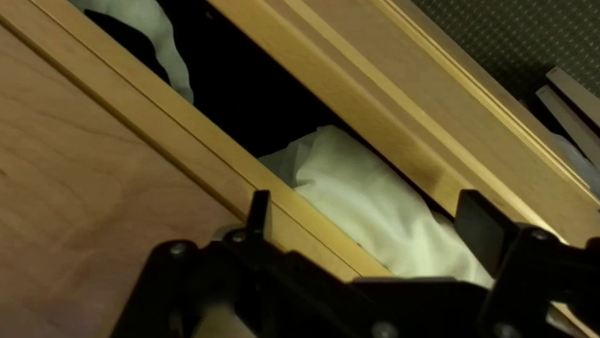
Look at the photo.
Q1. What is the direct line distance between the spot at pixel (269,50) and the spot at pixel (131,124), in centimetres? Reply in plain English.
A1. They're about 7.4 cm apart.

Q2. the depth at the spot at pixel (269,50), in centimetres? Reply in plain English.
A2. I'd say 17.0 cm.

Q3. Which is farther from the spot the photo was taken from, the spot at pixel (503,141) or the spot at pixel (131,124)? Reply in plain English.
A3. The spot at pixel (503,141), I'd say.

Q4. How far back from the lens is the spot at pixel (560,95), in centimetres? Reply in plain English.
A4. Approximately 88.1 cm.

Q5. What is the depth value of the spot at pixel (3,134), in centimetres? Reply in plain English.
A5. Approximately 12.4 cm.

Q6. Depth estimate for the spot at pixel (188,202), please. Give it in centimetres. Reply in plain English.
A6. About 15.1 cm from the camera.

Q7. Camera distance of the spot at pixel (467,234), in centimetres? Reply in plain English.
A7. 15.1 cm or so.

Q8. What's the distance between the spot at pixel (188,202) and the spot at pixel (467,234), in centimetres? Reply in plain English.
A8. Roughly 12.3 cm.

